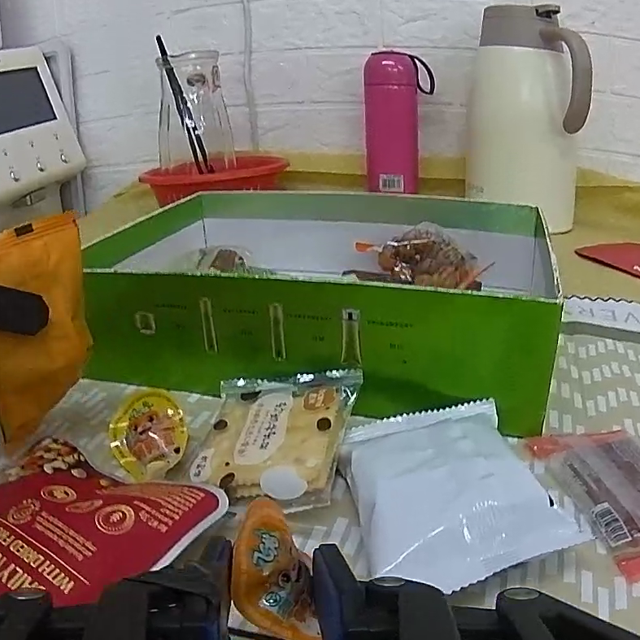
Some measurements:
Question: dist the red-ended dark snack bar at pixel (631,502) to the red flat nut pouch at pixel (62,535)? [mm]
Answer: 220

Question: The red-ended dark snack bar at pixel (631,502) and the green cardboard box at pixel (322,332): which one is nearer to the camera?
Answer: red-ended dark snack bar

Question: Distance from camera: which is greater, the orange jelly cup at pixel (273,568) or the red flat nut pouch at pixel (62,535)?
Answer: red flat nut pouch

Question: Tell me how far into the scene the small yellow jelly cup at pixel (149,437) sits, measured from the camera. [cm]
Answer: 26.3

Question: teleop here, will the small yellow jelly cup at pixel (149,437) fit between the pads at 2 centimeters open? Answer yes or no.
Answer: no

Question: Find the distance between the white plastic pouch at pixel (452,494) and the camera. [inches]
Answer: 7.9

